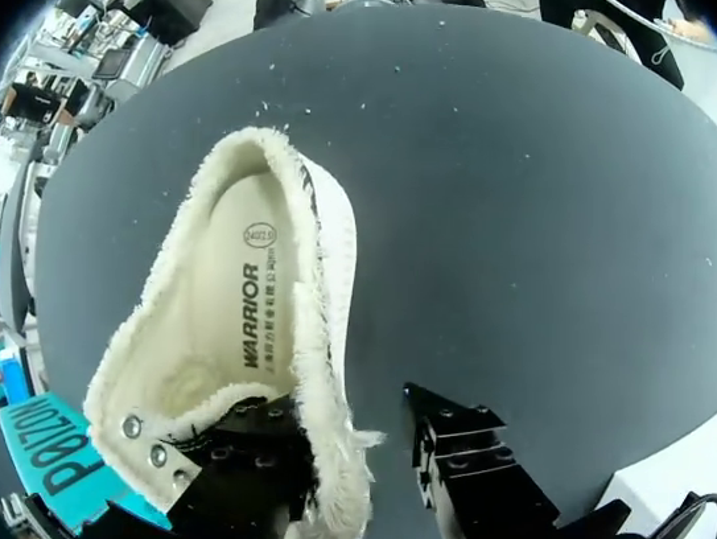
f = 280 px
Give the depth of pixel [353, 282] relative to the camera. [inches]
5.5
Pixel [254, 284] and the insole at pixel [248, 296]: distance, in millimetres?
5
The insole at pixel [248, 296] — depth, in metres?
0.107
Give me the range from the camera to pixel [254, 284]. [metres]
0.106
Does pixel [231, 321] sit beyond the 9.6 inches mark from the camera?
no
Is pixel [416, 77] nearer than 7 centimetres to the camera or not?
no
